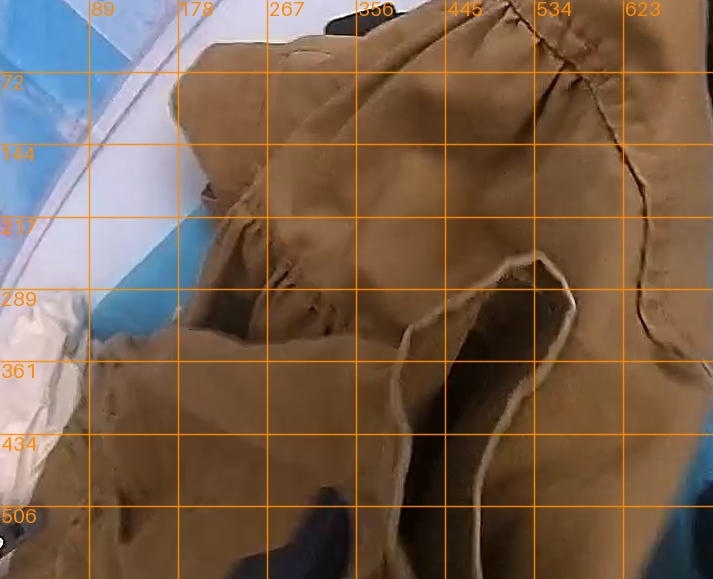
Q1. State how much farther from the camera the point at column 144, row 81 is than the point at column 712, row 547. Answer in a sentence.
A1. Seen from the camera, the point at column 144, row 81 lies further off than the point at column 712, row 547 by about 12.6 inches.

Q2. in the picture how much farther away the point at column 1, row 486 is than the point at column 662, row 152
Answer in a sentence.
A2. The extra depth of the point at column 1, row 486 over the point at column 662, row 152 is 13.9 inches.

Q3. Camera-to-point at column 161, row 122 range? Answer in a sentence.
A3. From where the picture was taken, the point at column 161, row 122 is about 16.9 inches away.

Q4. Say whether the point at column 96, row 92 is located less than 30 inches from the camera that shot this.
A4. yes

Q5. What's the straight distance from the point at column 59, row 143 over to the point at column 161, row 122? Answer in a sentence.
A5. The 3D distance between the point at column 59, row 143 and the point at column 161, row 122 comes to 4.1 inches.

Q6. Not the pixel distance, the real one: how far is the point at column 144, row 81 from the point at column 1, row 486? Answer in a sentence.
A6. The estimated distance from the point at column 1, row 486 to the point at column 144, row 81 is 13.2 inches.

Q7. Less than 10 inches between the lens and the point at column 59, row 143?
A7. no

